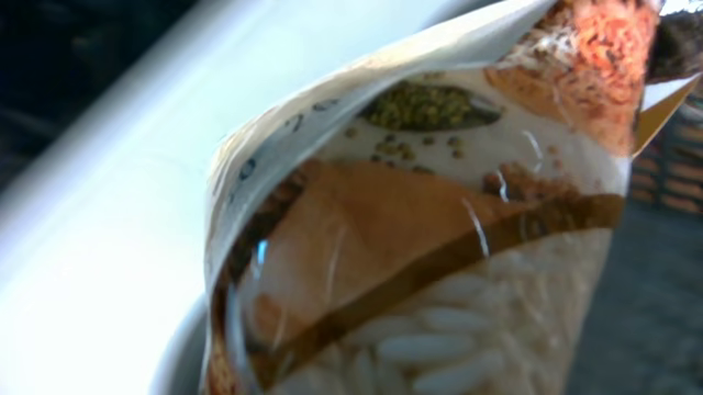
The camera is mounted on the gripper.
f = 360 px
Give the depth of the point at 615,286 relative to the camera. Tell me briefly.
In camera coordinates, the point at 615,286 has a depth of 34.1 cm.
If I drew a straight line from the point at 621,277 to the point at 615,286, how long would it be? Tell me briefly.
distance from the point at 621,277 to the point at 615,286 is roughly 1.2 cm
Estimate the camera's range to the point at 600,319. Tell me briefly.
The point at 600,319 appears at a camera distance of 33.3 cm.
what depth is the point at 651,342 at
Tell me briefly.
From the viewpoint of this photo, the point at 651,342 is 31.0 cm away.
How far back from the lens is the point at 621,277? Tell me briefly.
The range from the camera to the point at 621,277 is 34.3 cm.
